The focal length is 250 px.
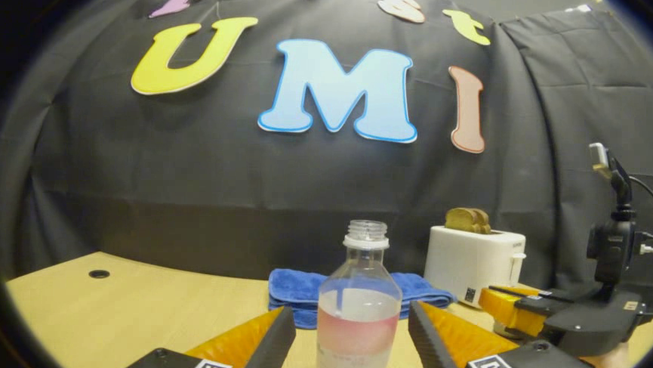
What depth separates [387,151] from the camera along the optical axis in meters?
0.55

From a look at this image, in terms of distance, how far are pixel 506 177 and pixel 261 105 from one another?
0.74 meters

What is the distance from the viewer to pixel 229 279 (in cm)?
49.5

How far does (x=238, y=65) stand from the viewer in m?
0.54

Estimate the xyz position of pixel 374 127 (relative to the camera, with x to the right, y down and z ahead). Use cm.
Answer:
(11.2, -15.4, 54.9)

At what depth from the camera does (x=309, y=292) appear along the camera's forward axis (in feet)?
1.32

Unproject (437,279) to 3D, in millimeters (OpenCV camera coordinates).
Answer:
(258, 249, 479)

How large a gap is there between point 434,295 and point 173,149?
2.260ft

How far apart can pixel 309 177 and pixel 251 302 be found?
1.051 ft

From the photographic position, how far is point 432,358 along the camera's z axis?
7.1 cm

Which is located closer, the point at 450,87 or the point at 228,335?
the point at 228,335

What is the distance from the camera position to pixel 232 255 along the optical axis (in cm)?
49.7

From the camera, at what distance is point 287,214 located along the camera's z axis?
51.1cm

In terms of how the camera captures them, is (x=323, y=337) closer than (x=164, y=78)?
Yes

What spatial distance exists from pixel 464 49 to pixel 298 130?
718 mm

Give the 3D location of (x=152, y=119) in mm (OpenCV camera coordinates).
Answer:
(-465, -205, 501)

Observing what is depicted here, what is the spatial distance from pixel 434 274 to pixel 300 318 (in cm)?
34.0

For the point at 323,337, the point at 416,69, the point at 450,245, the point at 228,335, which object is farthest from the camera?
the point at 416,69

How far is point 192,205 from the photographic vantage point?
19.28 inches

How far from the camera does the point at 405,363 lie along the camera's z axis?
0.21 meters

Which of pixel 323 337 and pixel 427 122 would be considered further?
pixel 427 122

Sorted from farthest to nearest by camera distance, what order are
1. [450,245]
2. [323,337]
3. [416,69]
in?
1. [416,69]
2. [450,245]
3. [323,337]

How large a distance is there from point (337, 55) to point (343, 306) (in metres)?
0.65
